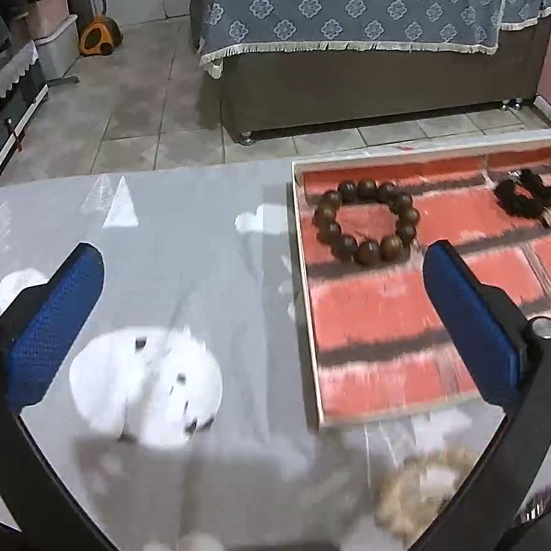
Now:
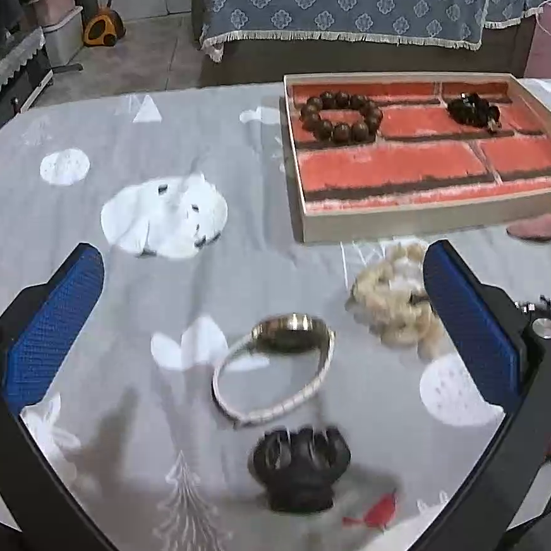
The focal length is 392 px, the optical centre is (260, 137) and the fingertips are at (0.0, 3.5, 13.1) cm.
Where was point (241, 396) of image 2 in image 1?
out of view
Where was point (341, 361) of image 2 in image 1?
out of view
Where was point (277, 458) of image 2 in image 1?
out of view
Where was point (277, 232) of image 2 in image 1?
[285, 412]
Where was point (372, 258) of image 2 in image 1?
[402, 446]
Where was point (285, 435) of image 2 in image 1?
out of view
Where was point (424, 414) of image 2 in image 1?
out of view
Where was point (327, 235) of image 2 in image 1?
[348, 420]
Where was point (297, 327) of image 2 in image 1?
out of view
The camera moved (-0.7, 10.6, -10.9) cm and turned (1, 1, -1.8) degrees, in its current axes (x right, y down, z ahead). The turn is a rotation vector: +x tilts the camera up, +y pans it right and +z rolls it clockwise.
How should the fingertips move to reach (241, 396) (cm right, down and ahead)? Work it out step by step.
Match in image 1: out of view, so can't triangulate
Estimated depth ≈ 19.5 cm
Right of the camera ≈ -1.1 cm
Down from the camera ≈ 15.4 cm
Offset = (right, down, depth) − fingertips = (-1.1, 15.4, 19.5) − (0.0, 3.5, 13.1) = (-1.1, 11.9, 6.4) cm
Between the fingers? no
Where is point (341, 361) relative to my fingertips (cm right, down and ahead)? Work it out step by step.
Match in image 1: out of view, so can't triangulate
Estimated depth ≈ 21.3 cm
Right of the camera ≈ 5.1 cm
Down from the camera ≈ 14.1 cm
Offset = (right, down, depth) − fingertips = (5.1, 14.1, 21.3) − (0.0, 3.5, 13.1) = (5.1, 10.6, 8.2) cm
Between the fingers? no
